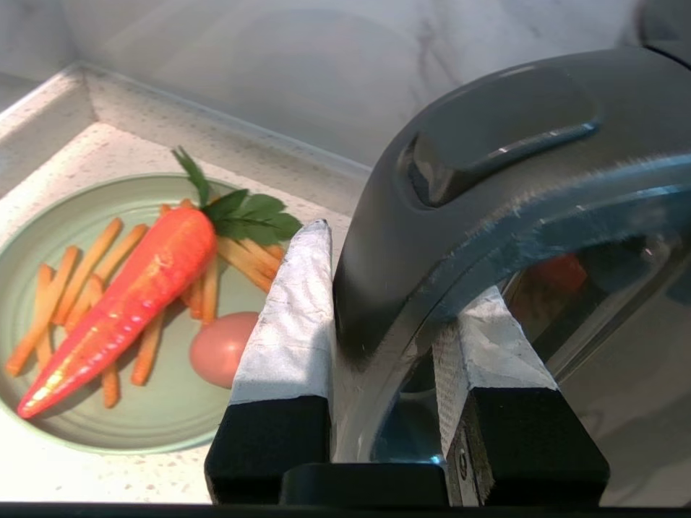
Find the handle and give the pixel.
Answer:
(524, 144)

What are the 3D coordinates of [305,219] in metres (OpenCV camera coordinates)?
(-0.033, -0.031, 0.379)

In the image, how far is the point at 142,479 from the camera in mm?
247

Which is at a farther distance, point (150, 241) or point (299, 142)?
point (299, 142)

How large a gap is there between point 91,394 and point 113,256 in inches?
3.80

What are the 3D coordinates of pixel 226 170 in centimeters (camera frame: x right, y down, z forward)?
(-10.2, -7.6, 40.0)

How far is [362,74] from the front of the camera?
314 millimetres

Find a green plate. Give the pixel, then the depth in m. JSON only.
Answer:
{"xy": [19, 287], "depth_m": 0.289}

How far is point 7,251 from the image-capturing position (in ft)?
0.942

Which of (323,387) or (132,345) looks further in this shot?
(132,345)

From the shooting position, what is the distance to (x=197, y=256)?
0.288 meters

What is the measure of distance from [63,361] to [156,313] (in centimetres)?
5.4

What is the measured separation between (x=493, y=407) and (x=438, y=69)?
0.853ft

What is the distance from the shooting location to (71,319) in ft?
0.925

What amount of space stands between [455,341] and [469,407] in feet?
0.053

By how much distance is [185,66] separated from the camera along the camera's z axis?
359mm

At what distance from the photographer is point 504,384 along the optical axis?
0.084m

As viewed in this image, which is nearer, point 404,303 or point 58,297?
point 404,303

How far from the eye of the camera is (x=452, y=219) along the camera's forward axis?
0.090 m
